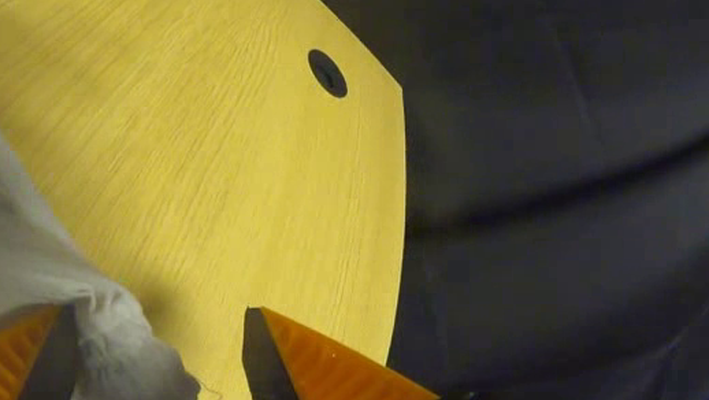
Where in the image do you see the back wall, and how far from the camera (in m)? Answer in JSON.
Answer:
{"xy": [520, 76], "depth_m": 0.489}

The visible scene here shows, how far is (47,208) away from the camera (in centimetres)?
13.6

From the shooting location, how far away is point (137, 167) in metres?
0.187

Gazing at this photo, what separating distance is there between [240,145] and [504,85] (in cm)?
38.0

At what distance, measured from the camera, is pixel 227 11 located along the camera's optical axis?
0.981 feet

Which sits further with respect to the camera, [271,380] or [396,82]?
[396,82]

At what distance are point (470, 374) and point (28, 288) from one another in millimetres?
569

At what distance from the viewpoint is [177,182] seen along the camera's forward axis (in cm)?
20.4

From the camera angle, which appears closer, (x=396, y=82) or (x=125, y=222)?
(x=125, y=222)

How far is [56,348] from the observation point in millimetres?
103

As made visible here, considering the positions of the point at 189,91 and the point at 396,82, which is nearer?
the point at 189,91

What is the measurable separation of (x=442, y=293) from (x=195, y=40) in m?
0.477

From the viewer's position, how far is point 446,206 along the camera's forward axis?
0.620 metres

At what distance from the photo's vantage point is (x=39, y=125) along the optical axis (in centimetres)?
14.9

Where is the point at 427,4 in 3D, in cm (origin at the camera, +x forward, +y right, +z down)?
(43.8, 9.7, -22.7)

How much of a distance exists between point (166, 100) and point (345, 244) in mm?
163

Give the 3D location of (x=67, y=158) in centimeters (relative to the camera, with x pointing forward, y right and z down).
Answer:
(15.7, -12.1, -1.8)

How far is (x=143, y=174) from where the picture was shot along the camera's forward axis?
0.188m
